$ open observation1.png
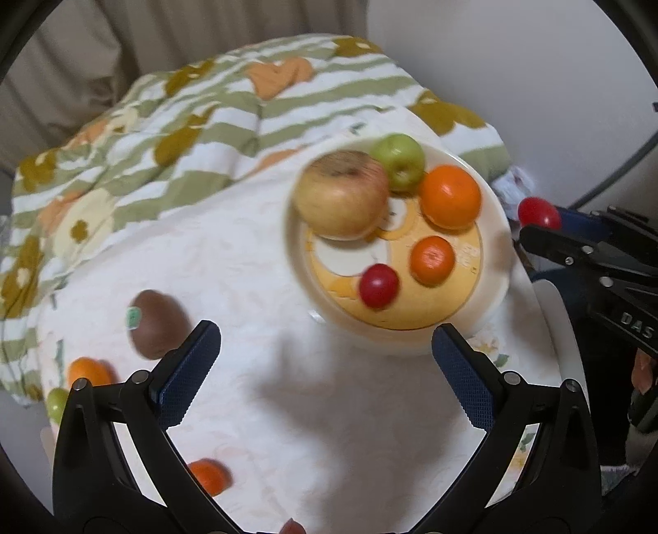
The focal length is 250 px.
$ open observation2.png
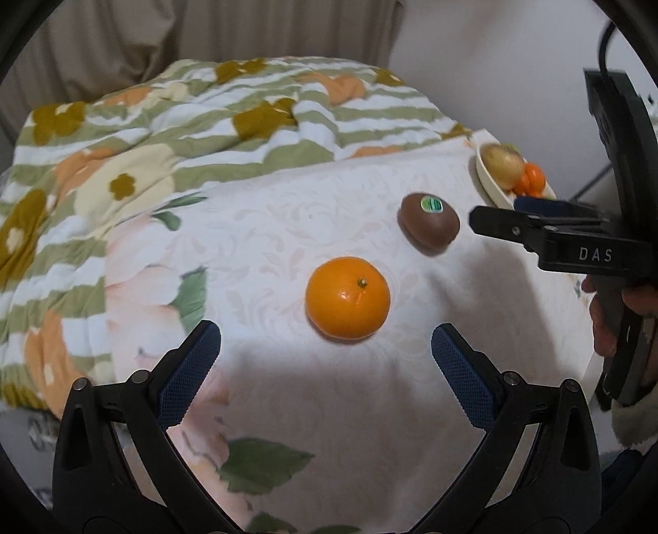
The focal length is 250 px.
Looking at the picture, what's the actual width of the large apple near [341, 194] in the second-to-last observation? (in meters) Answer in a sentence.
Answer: My estimate is 0.070 metres.
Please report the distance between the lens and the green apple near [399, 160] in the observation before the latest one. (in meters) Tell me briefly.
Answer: Looks like 0.196 metres.
